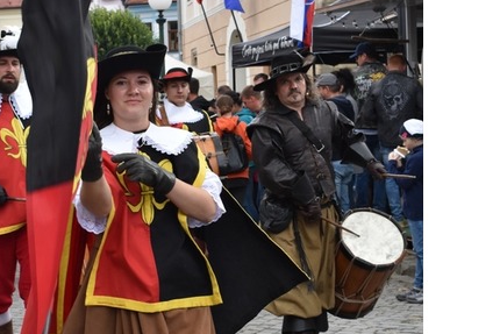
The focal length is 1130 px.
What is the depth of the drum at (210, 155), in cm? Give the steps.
Endpoints: (195, 134), (218, 172)
True size ≈ 37.7 cm
Apparent size = √((218 - 195)² + (172 - 134)²) = 44 px
Depth = focal length · true size / apparent size = 1130 · 37.7 / 44 = 968.2 cm
